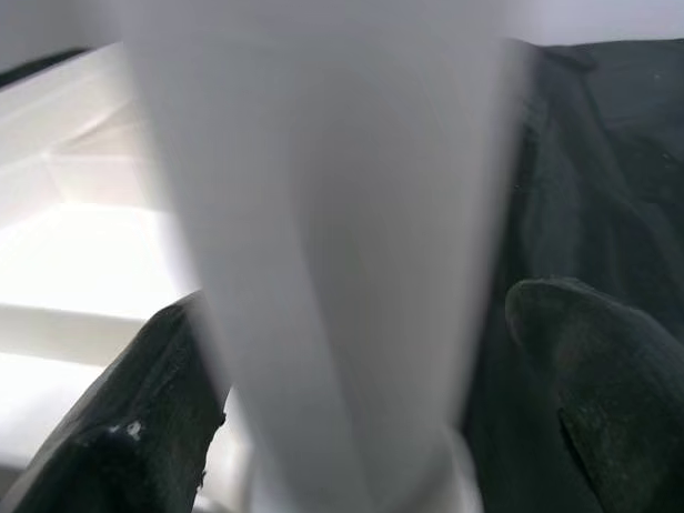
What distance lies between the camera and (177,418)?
67 mm

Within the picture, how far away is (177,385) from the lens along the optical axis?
6.8cm

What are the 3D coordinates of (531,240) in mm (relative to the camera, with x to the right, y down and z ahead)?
(80, -7, 189)

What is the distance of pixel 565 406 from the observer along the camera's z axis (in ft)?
0.257

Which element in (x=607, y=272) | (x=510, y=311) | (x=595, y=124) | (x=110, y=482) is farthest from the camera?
(x=595, y=124)

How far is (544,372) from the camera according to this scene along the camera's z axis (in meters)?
0.085

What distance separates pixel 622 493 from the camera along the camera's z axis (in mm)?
66

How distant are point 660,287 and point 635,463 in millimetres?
132

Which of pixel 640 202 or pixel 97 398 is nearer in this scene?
pixel 97 398

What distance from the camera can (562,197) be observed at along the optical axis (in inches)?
8.29

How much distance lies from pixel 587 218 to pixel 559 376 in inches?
5.72

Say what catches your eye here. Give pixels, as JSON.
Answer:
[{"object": "leg", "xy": [324, 212]}]

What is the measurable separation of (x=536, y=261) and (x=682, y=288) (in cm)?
5.2

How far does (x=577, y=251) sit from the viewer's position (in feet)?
0.604

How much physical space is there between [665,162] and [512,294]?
189mm

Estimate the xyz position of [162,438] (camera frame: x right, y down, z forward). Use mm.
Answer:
(-25, 26, 64)

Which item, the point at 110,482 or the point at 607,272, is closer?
the point at 110,482

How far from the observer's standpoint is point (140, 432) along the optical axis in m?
0.061
